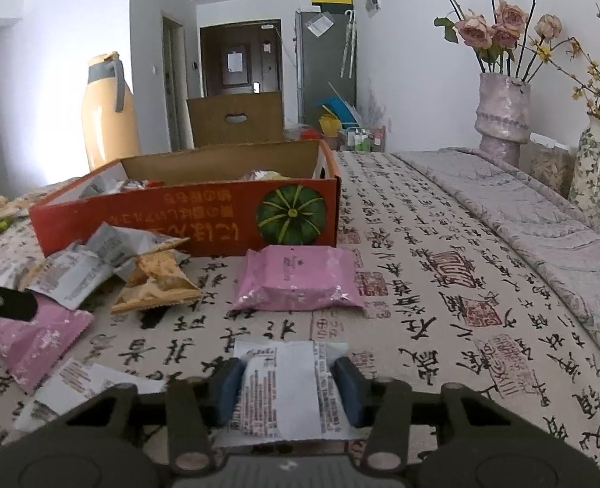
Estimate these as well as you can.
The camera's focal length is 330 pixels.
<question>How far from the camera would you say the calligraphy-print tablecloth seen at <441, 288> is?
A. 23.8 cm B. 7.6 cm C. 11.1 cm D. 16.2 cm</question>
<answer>A</answer>
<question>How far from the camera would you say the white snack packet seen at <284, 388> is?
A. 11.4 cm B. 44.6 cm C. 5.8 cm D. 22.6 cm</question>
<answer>A</answer>
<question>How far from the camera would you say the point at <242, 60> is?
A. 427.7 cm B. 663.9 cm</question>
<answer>A</answer>
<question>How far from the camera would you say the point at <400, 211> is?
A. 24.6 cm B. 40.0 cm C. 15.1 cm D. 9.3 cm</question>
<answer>B</answer>
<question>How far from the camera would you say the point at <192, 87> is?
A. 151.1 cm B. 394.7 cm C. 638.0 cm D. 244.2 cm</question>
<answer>B</answer>
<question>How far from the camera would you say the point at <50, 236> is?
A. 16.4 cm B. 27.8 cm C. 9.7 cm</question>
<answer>B</answer>
